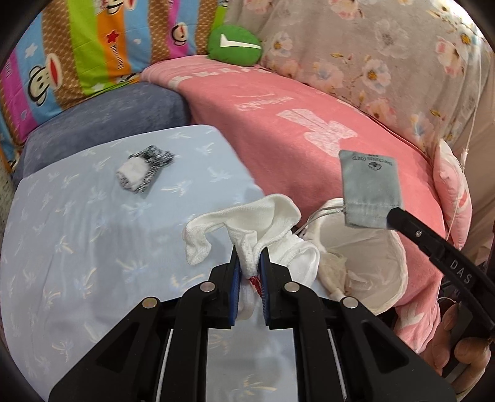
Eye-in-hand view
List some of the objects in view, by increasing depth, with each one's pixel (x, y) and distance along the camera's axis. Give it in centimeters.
1. rolled gray white sock: [136, 174], 28.9 cm
2. white trash bin: [369, 266], 40.1 cm
3. pink blanket: [290, 134], 45.3 cm
4. green round pillow: [232, 44], 86.1 cm

